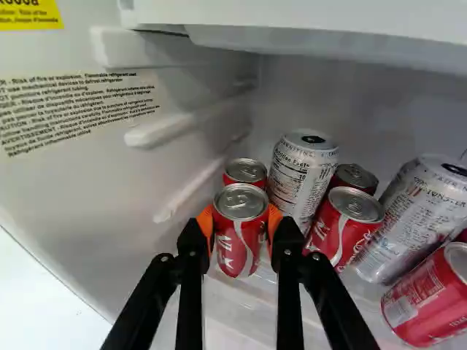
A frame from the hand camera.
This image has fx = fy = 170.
What's the real length of the small red can near (x=241, y=211), longest dimension in inches? Roughly is fine. Reply in plain English. I'd say 4 in.
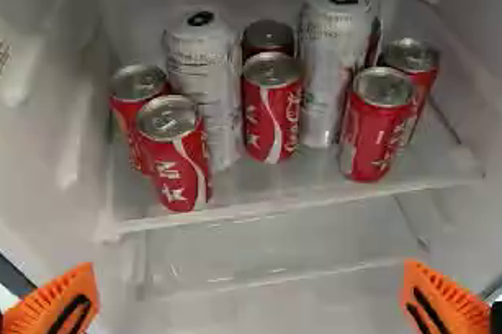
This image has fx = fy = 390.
What's the real length of the dark-topped can near (x=376, y=113), longest dimension in inches? Roughly is fine. Reply in plain English. I'd say 4 in.
